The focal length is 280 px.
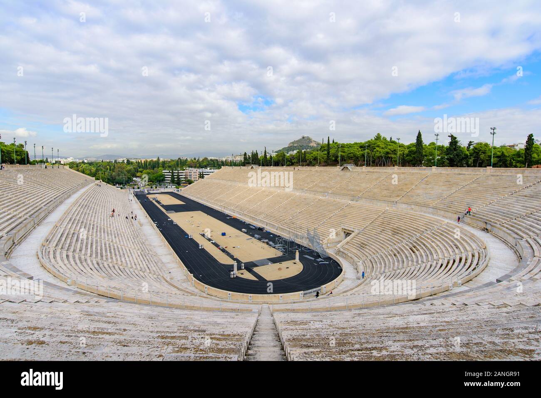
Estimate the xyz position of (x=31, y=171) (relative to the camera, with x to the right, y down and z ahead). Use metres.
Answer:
(-34.76, -4.06, 40.75)

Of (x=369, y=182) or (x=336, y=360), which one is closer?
(x=336, y=360)

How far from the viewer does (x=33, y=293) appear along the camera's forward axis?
8.76 meters

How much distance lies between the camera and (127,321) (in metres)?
7.64

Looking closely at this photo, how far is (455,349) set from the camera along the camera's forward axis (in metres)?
5.88

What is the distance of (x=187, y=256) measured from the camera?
25281 millimetres

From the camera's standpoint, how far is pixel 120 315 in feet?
26.4

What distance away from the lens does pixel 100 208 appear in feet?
119

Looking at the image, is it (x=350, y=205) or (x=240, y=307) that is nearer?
(x=240, y=307)

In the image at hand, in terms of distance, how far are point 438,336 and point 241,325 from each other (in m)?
5.25

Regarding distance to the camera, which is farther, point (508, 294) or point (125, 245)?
point (125, 245)

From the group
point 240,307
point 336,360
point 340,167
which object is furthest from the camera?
point 340,167

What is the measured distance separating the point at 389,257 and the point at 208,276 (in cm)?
1347

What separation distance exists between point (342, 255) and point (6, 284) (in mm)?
21651

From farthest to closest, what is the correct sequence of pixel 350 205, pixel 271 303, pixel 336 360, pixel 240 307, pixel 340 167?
pixel 340 167 → pixel 350 205 → pixel 271 303 → pixel 240 307 → pixel 336 360

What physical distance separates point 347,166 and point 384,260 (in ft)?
92.2

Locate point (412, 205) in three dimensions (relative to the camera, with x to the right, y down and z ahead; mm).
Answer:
(13945, 614, 27531)

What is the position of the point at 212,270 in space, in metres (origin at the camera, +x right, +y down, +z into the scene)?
(-4.56, 5.61, 21.81)

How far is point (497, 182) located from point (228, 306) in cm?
2724

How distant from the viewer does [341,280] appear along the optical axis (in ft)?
63.3

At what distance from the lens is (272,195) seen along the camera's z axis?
48.2 metres

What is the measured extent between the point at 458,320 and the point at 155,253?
23776 mm

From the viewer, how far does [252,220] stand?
4022 centimetres
